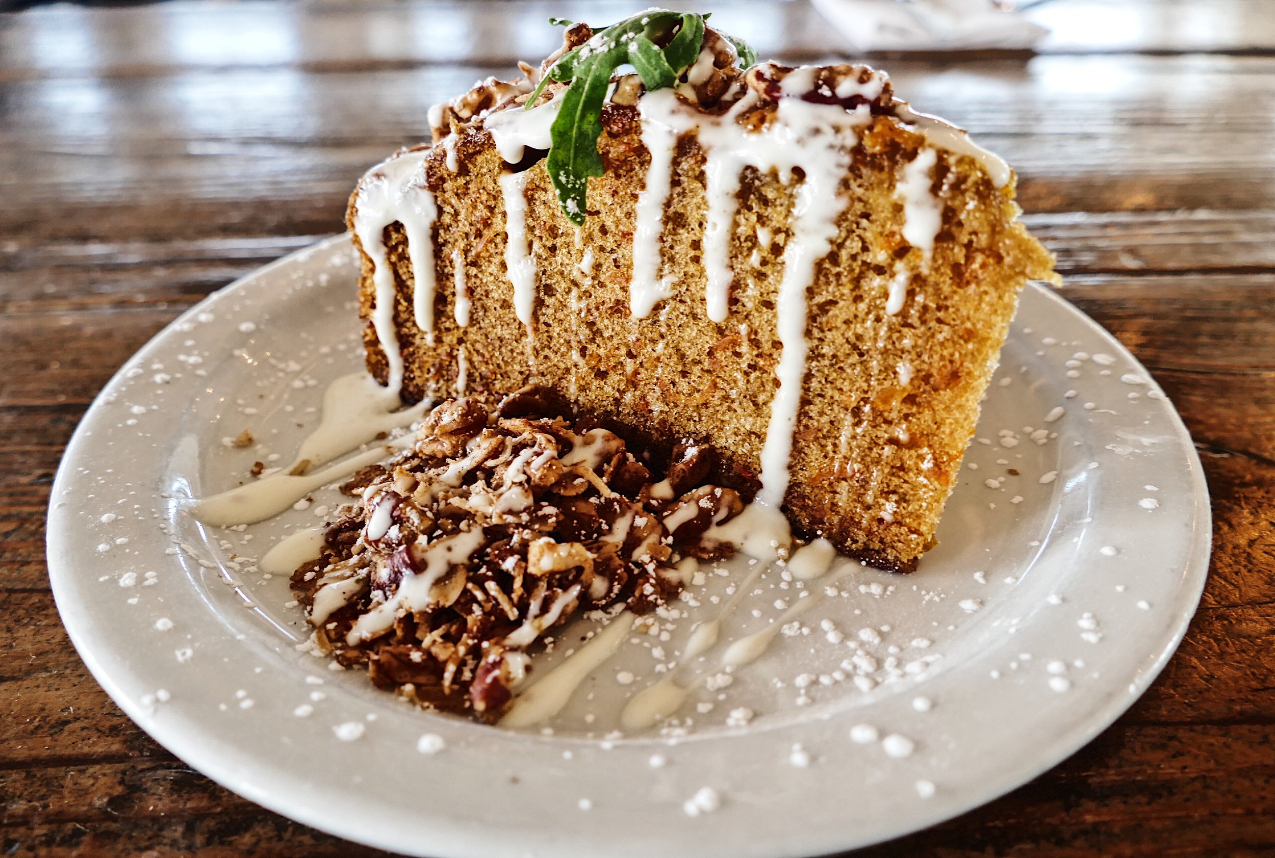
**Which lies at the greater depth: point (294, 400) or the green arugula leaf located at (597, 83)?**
point (294, 400)

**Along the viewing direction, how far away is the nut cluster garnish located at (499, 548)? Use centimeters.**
24.0 cm

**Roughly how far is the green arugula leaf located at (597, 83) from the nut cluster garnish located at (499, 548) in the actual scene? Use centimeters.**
9.3 cm

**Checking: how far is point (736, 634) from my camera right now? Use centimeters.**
23.8 cm

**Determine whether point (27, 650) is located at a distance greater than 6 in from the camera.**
yes

